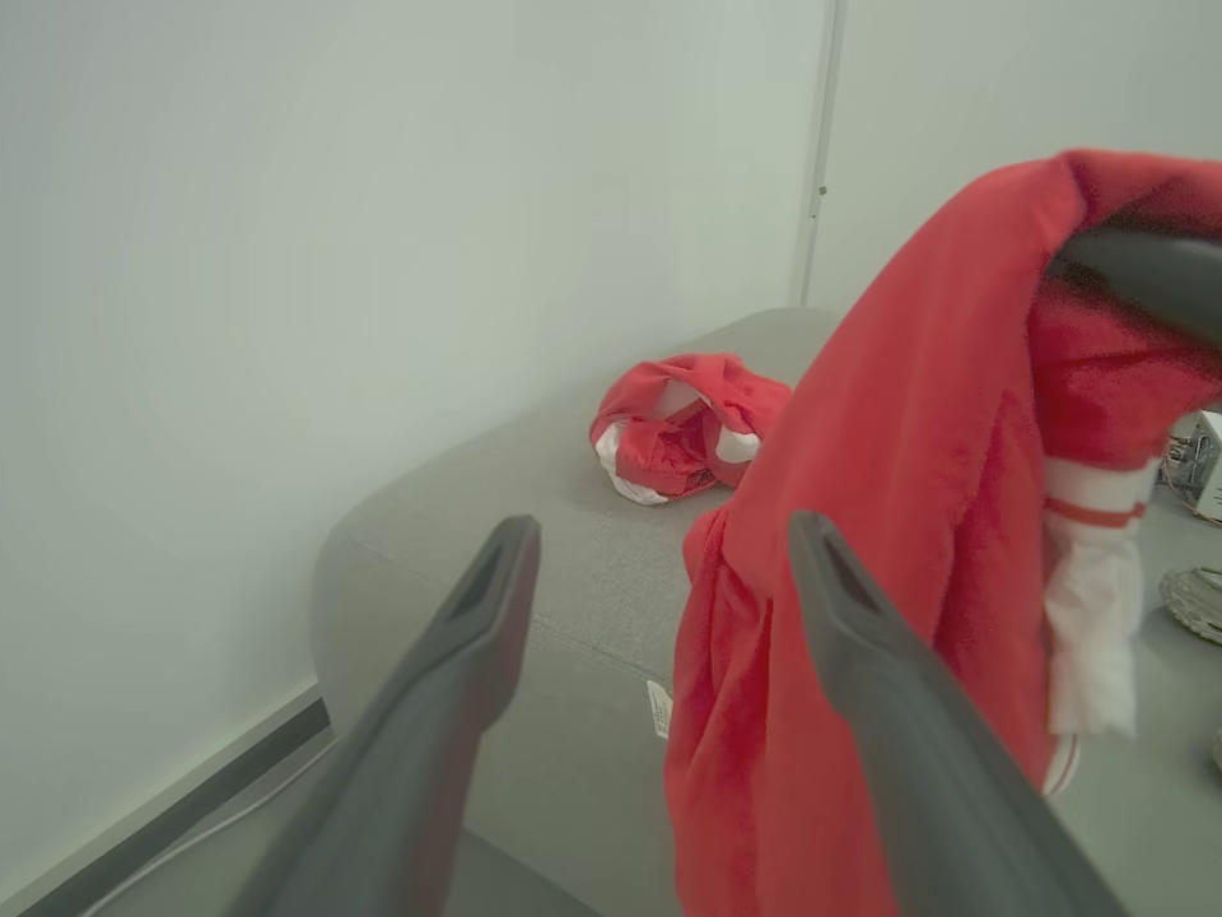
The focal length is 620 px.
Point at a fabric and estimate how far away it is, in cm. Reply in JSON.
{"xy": [688, 415], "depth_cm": 48.2}
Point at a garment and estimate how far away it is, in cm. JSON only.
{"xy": [993, 396], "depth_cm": 13.2}
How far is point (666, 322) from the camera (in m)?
1.23
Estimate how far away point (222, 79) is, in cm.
46.9
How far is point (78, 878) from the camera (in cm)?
53.4
